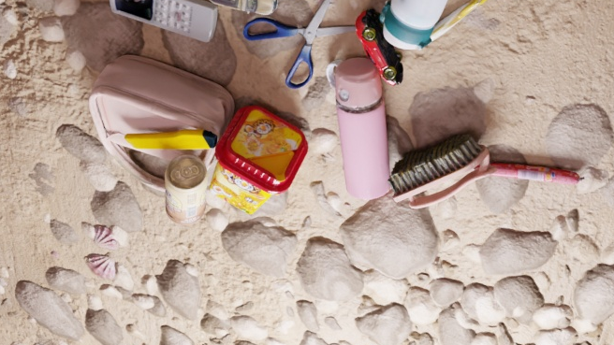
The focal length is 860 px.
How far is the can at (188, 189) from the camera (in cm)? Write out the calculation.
Endpoints: (185, 154), (185, 224)
Physical size ≈ 10.0 cm
Size in pixels = 224 - 154 = 70 px
Depth = focal length × physical size / size in pixels = 860 × 10.0 / 70 = 122.9 cm
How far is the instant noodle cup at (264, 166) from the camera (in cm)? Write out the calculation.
Endpoints: (280, 117), (231, 205)
Physical size ≈ 14.5 cm
Size in pixels = √((280 - 231)² + (205 - 117)²) = 101 px
Depth = focal length × physical size / size in pixels = 860 × 14.5 / 101 = 123.5 cm
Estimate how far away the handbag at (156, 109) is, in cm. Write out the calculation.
Endpoints: (131, 174), (220, 85)
Physical size ≈ 18.5 cm
Size in pixels = √((220 - 131)² + (174 - 85)²) = 126 px
Depth = focal length × physical size / size in pixels = 860 × 18.5 / 126 = 126.3 cm
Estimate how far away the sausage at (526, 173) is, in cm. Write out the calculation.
Endpoints: (486, 168), (581, 178)
Physical size ≈ 13.0 cm
Size in pixels = √((581 - 486)² + (178 - 168)²) = 96 px
Depth = focal length × physical size / size in pixels = 860 × 13.0 / 96 = 116.5 cm
